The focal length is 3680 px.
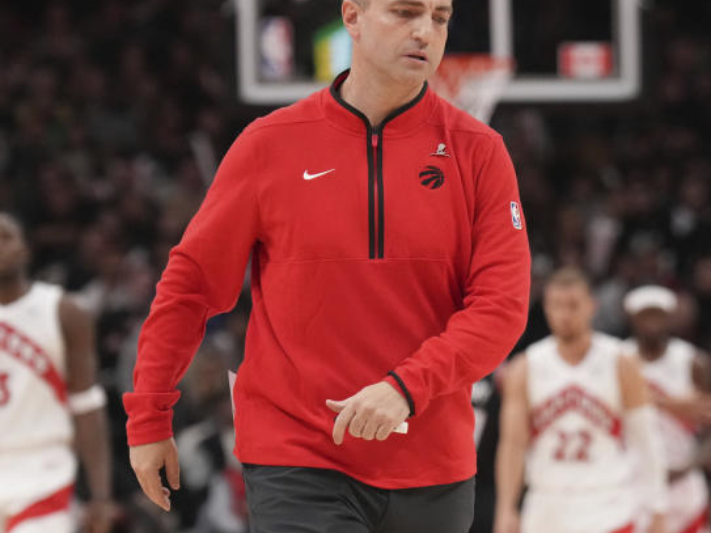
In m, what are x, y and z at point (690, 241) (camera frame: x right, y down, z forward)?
(2.82, -0.21, 31.00)

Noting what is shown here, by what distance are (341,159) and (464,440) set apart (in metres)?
0.77

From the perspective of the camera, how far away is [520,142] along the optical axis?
32728mm

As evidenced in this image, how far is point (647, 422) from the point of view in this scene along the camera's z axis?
1728cm

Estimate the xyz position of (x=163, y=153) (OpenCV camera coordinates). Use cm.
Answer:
(-172, -101, 3292)

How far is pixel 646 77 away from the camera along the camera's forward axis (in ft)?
74.3

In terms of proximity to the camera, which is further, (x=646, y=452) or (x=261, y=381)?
(x=646, y=452)

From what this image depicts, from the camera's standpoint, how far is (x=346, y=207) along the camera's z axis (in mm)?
8986

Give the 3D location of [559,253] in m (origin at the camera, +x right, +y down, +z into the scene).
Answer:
(1.67, -0.11, 30.20)

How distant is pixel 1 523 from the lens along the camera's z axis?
51.4 feet

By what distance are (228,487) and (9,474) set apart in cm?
711

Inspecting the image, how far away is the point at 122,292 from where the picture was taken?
2833 centimetres

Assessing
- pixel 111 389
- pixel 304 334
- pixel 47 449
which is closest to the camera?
pixel 304 334

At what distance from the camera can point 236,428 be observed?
30.7ft

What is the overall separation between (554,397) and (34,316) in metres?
2.73

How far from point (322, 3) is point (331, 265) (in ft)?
43.3

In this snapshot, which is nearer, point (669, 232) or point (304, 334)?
point (304, 334)

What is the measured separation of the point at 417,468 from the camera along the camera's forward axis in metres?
8.99

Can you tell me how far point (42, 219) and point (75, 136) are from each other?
194 cm

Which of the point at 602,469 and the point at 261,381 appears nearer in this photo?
the point at 261,381

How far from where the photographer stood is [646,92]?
74.0 feet

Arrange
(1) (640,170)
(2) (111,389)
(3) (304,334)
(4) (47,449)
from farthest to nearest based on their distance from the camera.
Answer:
(1) (640,170) > (2) (111,389) > (4) (47,449) > (3) (304,334)

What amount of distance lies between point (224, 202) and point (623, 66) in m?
13.8
